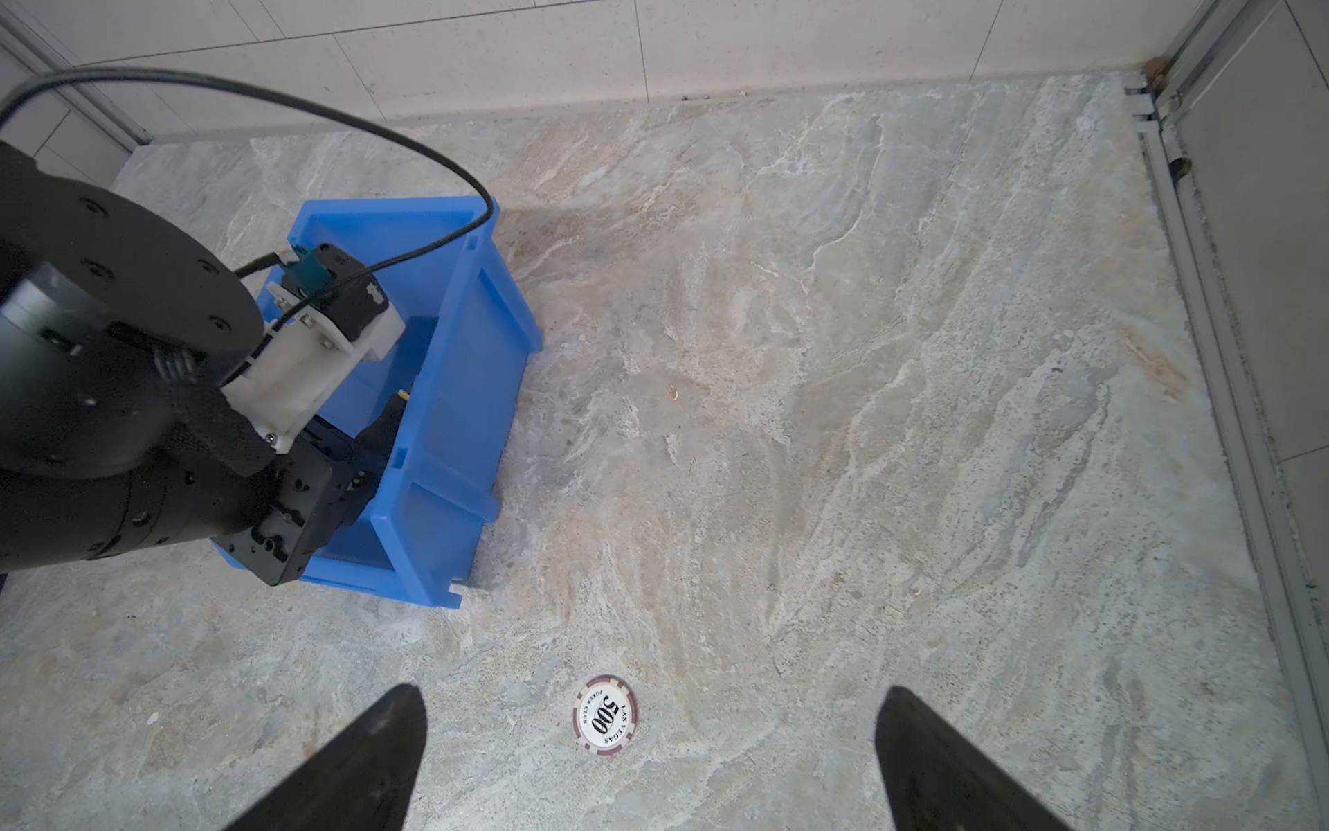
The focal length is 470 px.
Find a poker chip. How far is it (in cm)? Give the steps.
Location: (606, 702)
Edges: (573, 709), (637, 721)
Apparent size = sqrt((637 - 573)^2 + (721 - 709)^2) = 65 px
Actual size ≈ 4.1 cm
Distance = focal length * actual size / apparent size = 470 * 4.1 / 65 = 29.6 cm
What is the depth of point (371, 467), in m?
0.272
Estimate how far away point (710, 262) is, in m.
0.398
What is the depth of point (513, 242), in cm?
45.1
